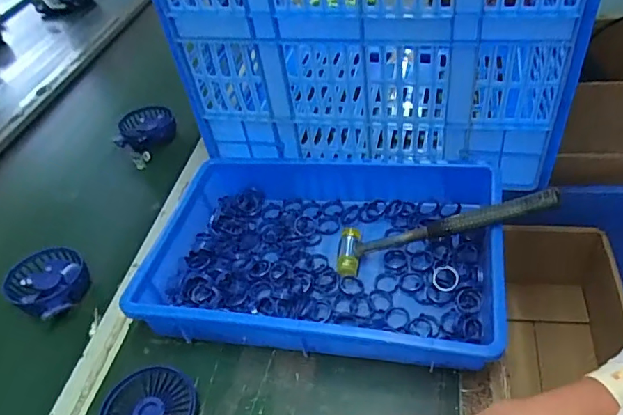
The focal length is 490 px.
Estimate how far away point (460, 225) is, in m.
0.502
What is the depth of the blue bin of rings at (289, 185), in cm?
53.8
